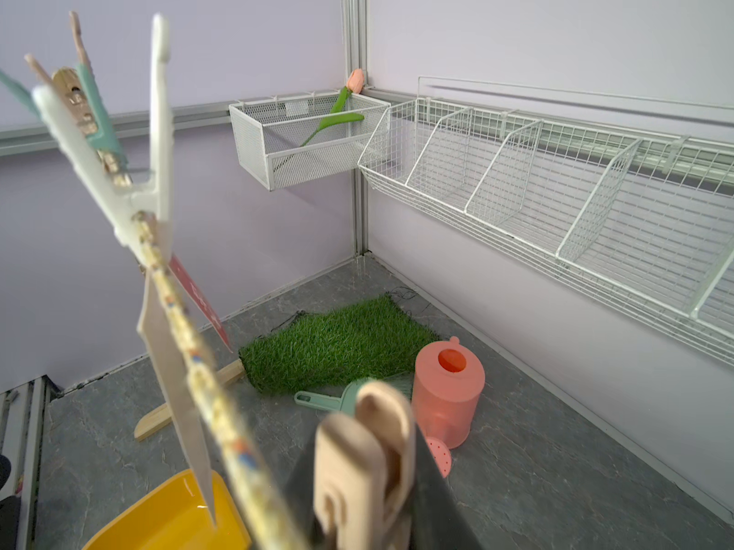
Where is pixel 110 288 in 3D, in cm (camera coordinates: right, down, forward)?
(-47.3, 2.4, 55.8)

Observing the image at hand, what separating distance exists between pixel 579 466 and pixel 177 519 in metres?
0.546

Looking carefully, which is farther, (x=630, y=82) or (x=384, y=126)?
(x=384, y=126)

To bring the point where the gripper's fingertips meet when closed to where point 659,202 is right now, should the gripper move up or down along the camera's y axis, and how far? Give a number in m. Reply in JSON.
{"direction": "up", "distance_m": 0.125}

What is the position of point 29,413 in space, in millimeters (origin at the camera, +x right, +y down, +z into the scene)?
(-570, 217, 512)

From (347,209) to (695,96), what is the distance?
2.079 feet

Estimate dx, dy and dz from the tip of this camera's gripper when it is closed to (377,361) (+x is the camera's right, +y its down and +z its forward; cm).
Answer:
(1.9, 9.4, 45.1)

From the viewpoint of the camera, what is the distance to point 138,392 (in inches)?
21.19

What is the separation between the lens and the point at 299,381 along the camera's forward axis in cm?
53.4

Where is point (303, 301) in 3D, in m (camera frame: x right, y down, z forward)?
(-0.151, 0.057, 0.723)

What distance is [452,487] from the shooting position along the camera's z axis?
43.1cm

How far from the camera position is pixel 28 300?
0.494 m

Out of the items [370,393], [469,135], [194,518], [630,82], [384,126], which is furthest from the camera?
[384,126]

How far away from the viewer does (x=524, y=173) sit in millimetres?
464

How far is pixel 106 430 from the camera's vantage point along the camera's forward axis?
0.488 meters

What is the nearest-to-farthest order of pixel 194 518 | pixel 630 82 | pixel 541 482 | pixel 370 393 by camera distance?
pixel 370 393, pixel 630 82, pixel 194 518, pixel 541 482

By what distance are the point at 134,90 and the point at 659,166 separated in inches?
27.84

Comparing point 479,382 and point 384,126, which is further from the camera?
point 384,126

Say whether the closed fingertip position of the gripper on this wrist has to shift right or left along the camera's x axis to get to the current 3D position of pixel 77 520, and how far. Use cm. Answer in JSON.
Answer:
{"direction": "left", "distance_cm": 37.6}

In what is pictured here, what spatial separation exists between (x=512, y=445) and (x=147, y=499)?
48.8cm

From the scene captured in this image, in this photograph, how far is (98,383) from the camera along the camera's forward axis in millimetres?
552

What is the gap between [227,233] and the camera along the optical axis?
64.7 cm

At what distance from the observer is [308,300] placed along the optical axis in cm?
72.3

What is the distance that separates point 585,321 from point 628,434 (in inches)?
6.87

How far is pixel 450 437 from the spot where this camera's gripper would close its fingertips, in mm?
405

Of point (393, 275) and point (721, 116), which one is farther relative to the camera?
point (393, 275)

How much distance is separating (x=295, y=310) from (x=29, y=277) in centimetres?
44.2
